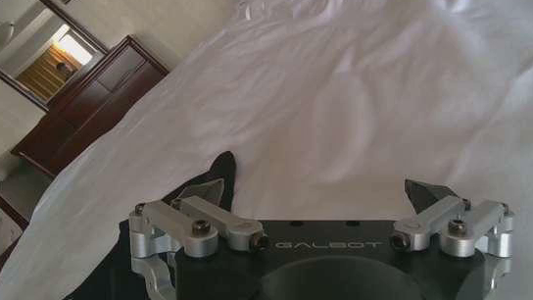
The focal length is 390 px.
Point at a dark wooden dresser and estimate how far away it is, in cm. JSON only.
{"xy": [95, 100], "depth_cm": 278.4}
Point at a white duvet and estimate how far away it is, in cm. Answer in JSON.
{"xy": [419, 32], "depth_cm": 31.1}
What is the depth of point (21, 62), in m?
2.936
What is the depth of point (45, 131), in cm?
271.1
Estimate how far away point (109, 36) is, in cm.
314.4
